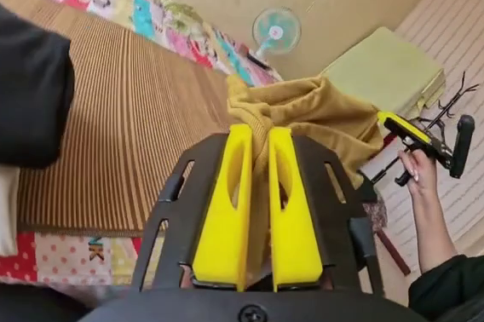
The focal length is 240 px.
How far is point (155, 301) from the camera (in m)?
0.047
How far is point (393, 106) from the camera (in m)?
2.172
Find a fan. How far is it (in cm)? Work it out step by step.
Pixel: (273, 29)
Endpoints: (276, 54), (277, 7)
Span in the image = √((277 - 276)² + (54 - 7)²) = 47 px
Real span ≈ 35.8 cm
Depth = focal length · real span / span in the image = 240 · 35.8 / 47 = 182.8 cm
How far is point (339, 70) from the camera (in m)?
2.580
